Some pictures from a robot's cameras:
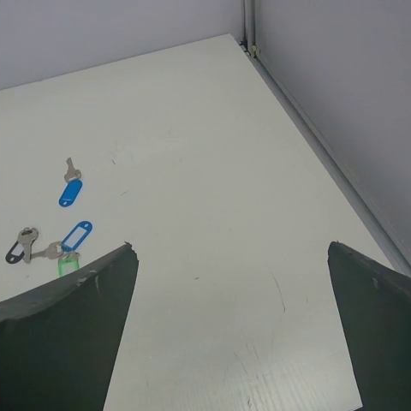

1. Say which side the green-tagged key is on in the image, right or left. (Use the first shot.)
left
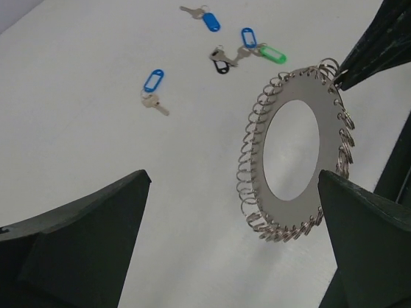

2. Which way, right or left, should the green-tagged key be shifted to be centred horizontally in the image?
left
